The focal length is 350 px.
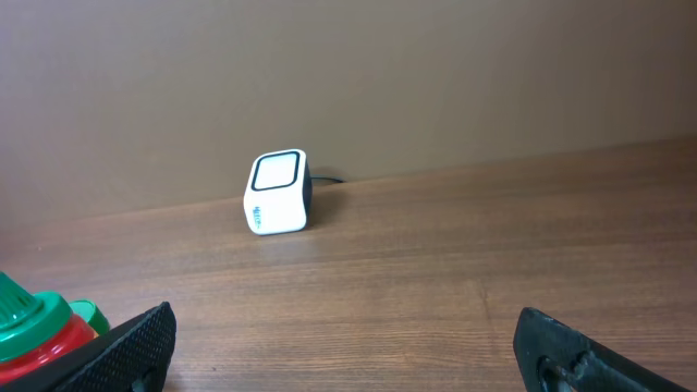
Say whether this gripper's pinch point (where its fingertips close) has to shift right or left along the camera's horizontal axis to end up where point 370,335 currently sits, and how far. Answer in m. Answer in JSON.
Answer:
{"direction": "right", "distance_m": 0.023}

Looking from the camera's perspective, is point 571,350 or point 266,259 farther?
point 266,259

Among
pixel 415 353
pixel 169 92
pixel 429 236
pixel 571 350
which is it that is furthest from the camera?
pixel 169 92

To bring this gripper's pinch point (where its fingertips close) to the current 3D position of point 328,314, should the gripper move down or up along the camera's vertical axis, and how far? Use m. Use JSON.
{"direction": "down", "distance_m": 0.085}

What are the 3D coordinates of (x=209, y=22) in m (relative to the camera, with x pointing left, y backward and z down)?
(0.208, -0.537, -0.264)

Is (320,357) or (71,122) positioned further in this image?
(71,122)

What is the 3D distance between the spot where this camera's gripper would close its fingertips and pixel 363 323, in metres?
0.255

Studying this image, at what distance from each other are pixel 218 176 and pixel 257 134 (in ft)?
0.396

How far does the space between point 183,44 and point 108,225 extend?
377 mm

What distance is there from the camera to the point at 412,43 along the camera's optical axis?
51.8 cm

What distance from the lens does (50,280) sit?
528 millimetres

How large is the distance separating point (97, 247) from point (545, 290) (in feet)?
2.176

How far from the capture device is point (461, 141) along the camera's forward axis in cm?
57.8

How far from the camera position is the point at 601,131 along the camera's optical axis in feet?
1.789

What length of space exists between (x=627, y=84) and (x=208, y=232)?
2.206 ft

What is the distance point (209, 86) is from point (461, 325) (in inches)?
20.41

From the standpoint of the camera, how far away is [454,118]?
56.2cm

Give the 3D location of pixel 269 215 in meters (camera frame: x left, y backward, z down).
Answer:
(0.108, -0.504, 0.029)

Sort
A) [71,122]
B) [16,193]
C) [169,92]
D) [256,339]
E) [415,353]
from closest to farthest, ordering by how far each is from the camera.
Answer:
[415,353] → [256,339] → [169,92] → [71,122] → [16,193]

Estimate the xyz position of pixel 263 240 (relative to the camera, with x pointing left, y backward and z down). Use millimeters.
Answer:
(119, -511, 66)

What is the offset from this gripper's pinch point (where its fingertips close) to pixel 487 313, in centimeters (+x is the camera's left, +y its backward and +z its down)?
(-12.8, -22.2, 7.2)

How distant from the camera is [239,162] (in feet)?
2.108

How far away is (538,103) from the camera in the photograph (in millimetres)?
537

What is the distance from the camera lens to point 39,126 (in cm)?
65.5

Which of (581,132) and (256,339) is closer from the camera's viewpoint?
(256,339)

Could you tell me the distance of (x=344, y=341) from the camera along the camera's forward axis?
319 mm

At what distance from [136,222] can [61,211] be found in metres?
0.229
